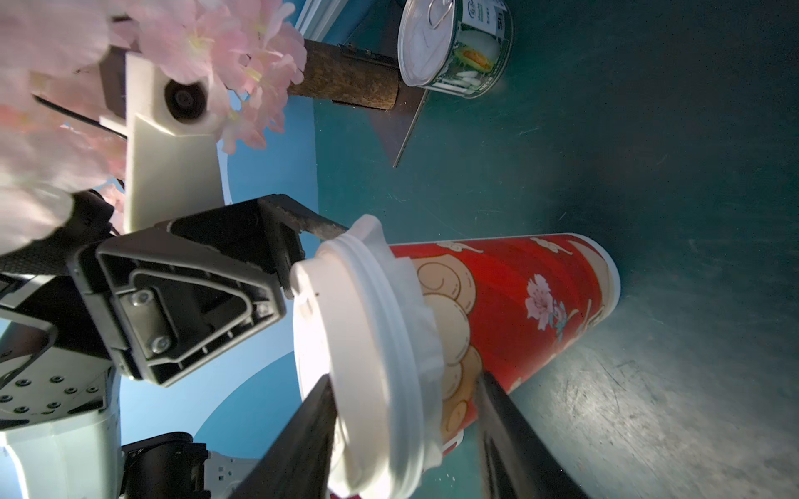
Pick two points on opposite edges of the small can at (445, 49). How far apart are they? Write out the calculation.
Physical size ≈ 9.4 cm
Opposite edges: (398, 49), (510, 49)
Size in the image = 510 - 398 = 112 px
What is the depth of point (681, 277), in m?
0.152
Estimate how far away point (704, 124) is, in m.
0.140
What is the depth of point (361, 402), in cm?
8.0
